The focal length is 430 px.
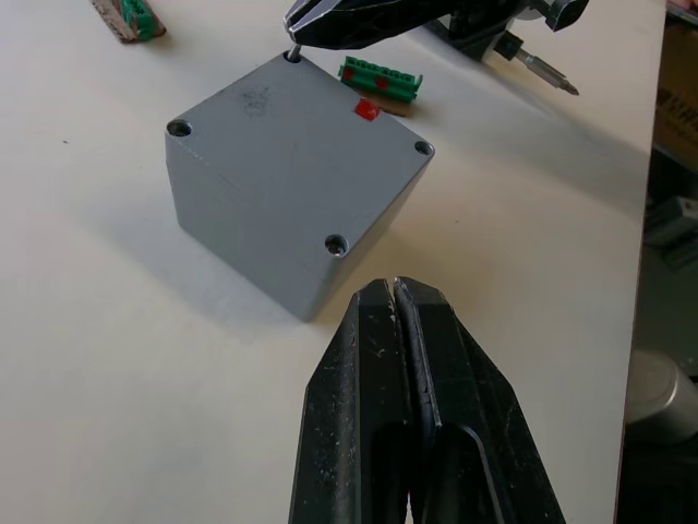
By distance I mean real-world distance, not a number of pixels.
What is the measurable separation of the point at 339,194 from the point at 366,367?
0.094 metres

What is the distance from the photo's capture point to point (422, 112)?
269 millimetres

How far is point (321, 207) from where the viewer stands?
14.4cm

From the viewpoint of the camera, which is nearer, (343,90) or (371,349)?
(371,349)

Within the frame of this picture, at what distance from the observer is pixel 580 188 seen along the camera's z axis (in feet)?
0.921

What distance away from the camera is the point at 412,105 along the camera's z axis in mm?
270

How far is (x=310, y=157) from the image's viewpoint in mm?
153

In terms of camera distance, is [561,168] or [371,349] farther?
[561,168]

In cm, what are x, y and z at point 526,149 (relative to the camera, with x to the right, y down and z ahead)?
(11.7, -7.4, 28.2)

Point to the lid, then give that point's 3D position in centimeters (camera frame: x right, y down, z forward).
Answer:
(293, 153), at (-2.0, -3.8, 15.3)

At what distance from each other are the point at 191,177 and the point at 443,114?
181 mm

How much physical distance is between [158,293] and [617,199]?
11.38 inches

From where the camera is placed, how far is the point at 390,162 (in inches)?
6.43

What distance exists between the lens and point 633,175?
306mm

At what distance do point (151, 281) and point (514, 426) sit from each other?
0.154 m

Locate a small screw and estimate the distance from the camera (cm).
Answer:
[291, 50], 17.7 cm

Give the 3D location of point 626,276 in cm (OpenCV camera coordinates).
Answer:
(16.8, 0.9, 25.8)

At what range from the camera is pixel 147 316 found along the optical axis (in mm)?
166

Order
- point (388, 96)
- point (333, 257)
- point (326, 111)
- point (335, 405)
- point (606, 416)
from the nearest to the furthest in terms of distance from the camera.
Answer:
point (335, 405)
point (333, 257)
point (326, 111)
point (606, 416)
point (388, 96)
